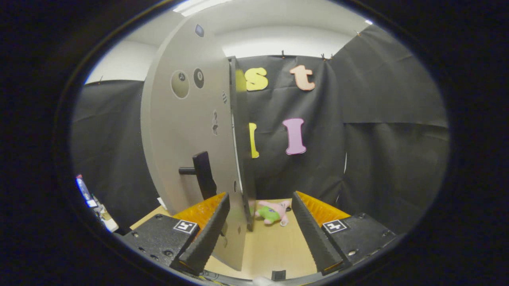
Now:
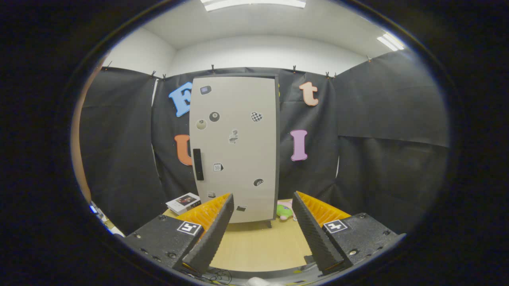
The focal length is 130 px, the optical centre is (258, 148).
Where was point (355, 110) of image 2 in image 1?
[358, 91]
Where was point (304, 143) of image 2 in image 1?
[301, 134]
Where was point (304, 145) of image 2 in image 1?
[301, 136]
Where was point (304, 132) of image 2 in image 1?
[300, 120]
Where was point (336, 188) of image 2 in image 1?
[344, 186]
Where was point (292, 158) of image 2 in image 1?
[288, 151]
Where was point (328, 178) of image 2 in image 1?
[334, 174]
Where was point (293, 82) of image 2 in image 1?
[283, 68]
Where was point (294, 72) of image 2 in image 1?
[283, 57]
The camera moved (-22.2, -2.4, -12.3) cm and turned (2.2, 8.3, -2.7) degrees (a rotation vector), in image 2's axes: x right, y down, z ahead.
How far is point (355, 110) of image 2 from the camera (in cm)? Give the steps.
Same point in image 1: (358, 91)
Lens distortion: too large to triangulate
Estimated depth ≈ 86.6 cm
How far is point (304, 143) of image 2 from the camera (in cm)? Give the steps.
Same point in image 1: (301, 134)
Lens distortion: small
With the camera's turn undone = (301, 134) rotated by (-2.2, -8.3, 2.7) degrees = (281, 141)
Disparity in x = 281 − 304 = -23 px
Pixels from centre = 281 − 258 = 23 px
Depth = (focal length × move right − pixels from centre × move ahead) ÷ disparity = (130 × (-22.2) − 23 × (-12.3)) ÷ (-23) = (-2886 − (-282.9)) ÷ (-23) = -2603.1 ÷ (-23) = 113.2 cm
